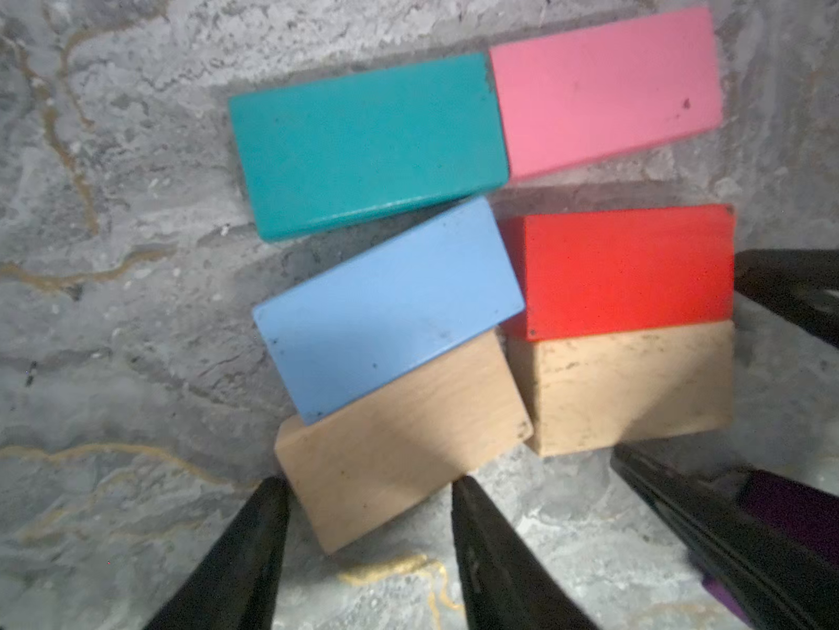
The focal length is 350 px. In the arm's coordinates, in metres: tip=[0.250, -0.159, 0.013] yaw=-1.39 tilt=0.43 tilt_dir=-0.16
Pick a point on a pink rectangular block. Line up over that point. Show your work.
Pink rectangular block: at (604, 93)
Where the gripper would land: (371, 497)
Error right in the image ≈ 0.055 m
Error up in the image ≈ 0.098 m
Image right, in the arm's axes = (cos(yaw), sin(yaw)) = (cos(-1.39), sin(-1.39)) = (0.180, -0.984)
Image up, in the arm's axes = (-sin(yaw), cos(yaw)) = (0.984, 0.180)
Move = error right × image right + error up × image up = 0.055 × (0.180, -0.984) + 0.098 × (0.984, 0.180) = (0.106, -0.036) m
Target = tip + move = (0.250, -0.159) + (0.106, -0.036) = (0.356, -0.195) m
Distance to move = √(0.106² + (-0.036)²) = 0.112 m
Lined up already (within 0.02 m)? 0.112 ≥ 0.02, so no
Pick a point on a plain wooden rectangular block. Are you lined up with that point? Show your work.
Plain wooden rectangular block: at (401, 442)
Where the gripper would land: (371, 497)
Error right in the image ≈ 0.005 m
Error up in the image ≈ 0.018 m
Image right, in the arm's axes = (cos(yaw), sin(yaw)) = (cos(-1.39), sin(-1.39)) = (0.180, -0.984)
Image up, in the arm's axes = (-sin(yaw), cos(yaw)) = (0.984, 0.180)
Move = error right × image right + error up × image up = 0.005 × (0.180, -0.984) + 0.018 × (0.984, 0.180) = (0.019, -0.002) m
Target = tip + move = (0.250, -0.159) + (0.019, -0.002) = (0.269, -0.161) m
Distance to move = √(0.019² + (-0.002)²) = 0.019 m
Lined up (within 0.02 m)? 0.019 < 0.02, so yes
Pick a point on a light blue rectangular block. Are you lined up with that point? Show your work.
Light blue rectangular block: at (389, 311)
Where the gripper would land: (371, 497)
Error right in the image ≈ 0.003 m
Error up in the image ≈ 0.048 m
Image right, in the arm's axes = (cos(yaw), sin(yaw)) = (cos(-1.39), sin(-1.39)) = (0.180, -0.984)
Image up, in the arm's axes = (-sin(yaw), cos(yaw)) = (0.984, 0.180)
Move = error right × image right + error up × image up = 0.003 × (0.180, -0.984) + 0.048 × (0.984, 0.180) = (0.048, 0.006) m
Target = tip + move = (0.250, -0.159) + (0.048, 0.006) = (0.298, -0.153) m
Distance to move = √(0.048² + 0.006²) = 0.048 m
Lined up (within 0.02 m)? 0.048 ≥ 0.02, so no
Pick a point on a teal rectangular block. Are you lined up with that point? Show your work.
Teal rectangular block: at (367, 144)
Where the gripper would land: (371, 497)
Error right in the image ≈ -0.003 m
Error up in the image ≈ 0.084 m
Image right, in the arm's axes = (cos(yaw), sin(yaw)) = (cos(-1.39), sin(-1.39)) = (0.180, -0.984)
Image up, in the arm's axes = (-sin(yaw), cos(yaw)) = (0.984, 0.180)
Move = error right × image right + error up × image up = -0.003 × (0.180, -0.984) + 0.084 × (0.984, 0.180) = (0.082, 0.018) m
Target = tip + move = (0.250, -0.159) + (0.082, 0.018) = (0.332, -0.141) m
Distance to move = √(0.082² + 0.018²) = 0.084 m
Lined up (within 0.02 m)? 0.084 ≥ 0.02, so no
